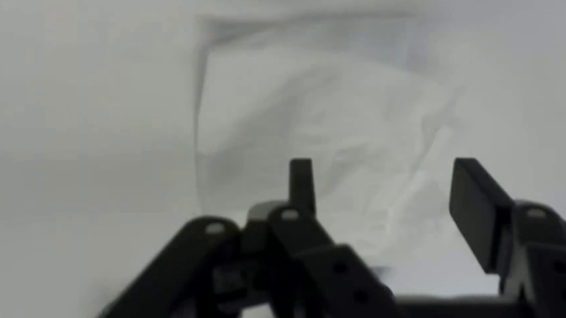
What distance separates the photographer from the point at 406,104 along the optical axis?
259mm

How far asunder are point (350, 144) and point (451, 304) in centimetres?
17.4

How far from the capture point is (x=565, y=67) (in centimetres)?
28.5

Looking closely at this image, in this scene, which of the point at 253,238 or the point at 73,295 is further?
the point at 73,295

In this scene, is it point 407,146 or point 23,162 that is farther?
point 407,146

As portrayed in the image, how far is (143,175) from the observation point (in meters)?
0.23

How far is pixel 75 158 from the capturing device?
0.21m

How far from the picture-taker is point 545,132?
329mm

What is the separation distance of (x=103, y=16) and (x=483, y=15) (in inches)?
6.88

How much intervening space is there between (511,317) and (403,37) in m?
0.16

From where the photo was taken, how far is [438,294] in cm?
45.1

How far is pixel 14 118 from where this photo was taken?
7.34 inches

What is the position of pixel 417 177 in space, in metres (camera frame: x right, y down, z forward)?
(0.086, 0.011, 0.311)

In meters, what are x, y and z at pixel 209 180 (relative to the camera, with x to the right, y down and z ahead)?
(-0.037, 0.011, 0.246)

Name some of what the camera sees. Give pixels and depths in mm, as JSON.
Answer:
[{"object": "white napkin", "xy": [323, 114], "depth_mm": 242}]

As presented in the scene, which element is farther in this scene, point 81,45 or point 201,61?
point 201,61

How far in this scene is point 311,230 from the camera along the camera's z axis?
4.69 inches

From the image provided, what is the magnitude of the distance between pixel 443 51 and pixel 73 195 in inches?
7.47
